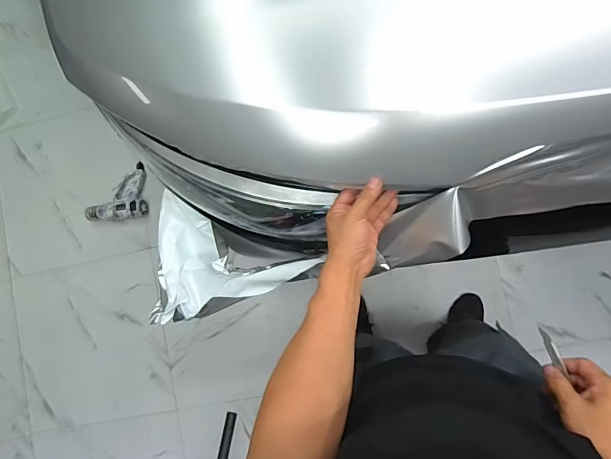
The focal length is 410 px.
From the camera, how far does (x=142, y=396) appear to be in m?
1.499

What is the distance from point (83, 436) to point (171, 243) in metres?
1.075

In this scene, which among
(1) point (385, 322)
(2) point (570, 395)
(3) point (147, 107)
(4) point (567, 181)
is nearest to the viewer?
(2) point (570, 395)

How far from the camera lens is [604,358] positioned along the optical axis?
1359mm

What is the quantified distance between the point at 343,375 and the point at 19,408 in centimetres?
161.0

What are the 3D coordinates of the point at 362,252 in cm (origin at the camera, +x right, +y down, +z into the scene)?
(7.5, 3.0, 54.4)

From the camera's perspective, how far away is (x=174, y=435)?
1467mm

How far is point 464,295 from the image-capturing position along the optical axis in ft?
4.622

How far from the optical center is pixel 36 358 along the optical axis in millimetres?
1514

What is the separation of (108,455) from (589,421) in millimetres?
1586

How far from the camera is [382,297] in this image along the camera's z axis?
1.440 meters

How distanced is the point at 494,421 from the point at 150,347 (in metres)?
1.340

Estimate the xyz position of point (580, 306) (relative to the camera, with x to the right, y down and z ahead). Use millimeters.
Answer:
(910, 254, 1386)

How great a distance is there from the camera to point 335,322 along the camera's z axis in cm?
49.2

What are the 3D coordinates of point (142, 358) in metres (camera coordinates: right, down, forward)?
(-0.612, 0.480, 1.499)

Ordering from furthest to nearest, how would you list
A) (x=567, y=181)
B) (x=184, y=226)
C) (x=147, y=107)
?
(x=184, y=226)
(x=147, y=107)
(x=567, y=181)

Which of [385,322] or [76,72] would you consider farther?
[385,322]

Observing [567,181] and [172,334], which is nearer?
[567,181]

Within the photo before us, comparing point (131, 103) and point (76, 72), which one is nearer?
point (76, 72)

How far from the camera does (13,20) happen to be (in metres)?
1.675

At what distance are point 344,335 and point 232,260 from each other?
100.6 centimetres

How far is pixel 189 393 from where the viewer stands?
1.480 meters

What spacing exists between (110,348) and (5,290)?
556mm
